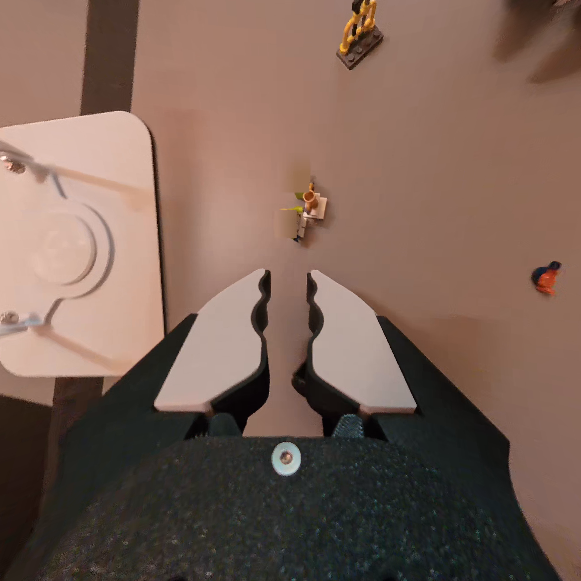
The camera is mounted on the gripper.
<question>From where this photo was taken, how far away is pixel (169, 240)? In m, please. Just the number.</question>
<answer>0.211</answer>
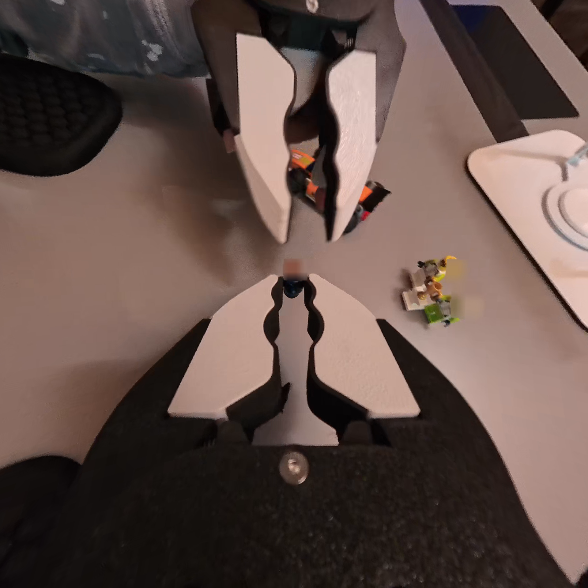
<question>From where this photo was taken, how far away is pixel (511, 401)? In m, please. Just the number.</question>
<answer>0.193</answer>
